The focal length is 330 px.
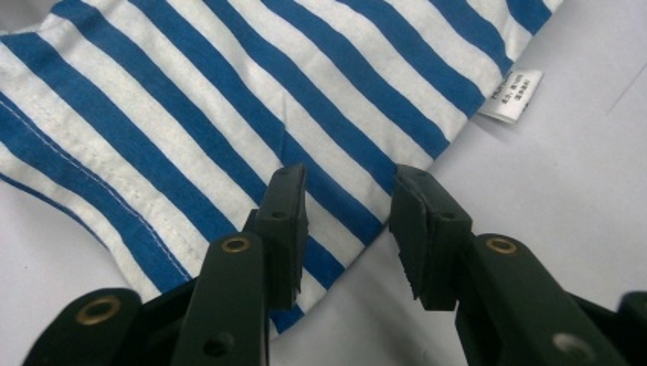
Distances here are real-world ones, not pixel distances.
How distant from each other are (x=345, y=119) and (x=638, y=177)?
0.312ft

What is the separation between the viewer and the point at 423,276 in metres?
0.07

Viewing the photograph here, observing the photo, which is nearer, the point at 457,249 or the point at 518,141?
the point at 457,249

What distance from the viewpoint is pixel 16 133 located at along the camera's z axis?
8.9cm

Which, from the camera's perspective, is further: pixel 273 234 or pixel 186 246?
pixel 186 246

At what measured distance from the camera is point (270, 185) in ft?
0.27

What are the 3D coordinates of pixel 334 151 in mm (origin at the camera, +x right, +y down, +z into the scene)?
(4, -10, 110)

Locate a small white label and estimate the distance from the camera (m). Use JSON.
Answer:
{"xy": [510, 95], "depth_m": 0.115}

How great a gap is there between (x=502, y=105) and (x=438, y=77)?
2.6 centimetres

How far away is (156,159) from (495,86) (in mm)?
109

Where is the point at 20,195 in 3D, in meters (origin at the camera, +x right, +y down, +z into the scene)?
(-0.111, 0.005, 0.121)

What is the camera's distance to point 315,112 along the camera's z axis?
11.0cm

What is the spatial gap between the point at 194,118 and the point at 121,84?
2.2 centimetres

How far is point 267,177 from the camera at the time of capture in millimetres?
105

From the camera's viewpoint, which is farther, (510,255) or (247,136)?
(247,136)

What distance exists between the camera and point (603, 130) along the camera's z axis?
0.11 meters

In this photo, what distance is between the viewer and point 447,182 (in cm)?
10.9

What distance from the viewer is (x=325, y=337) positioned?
95 mm
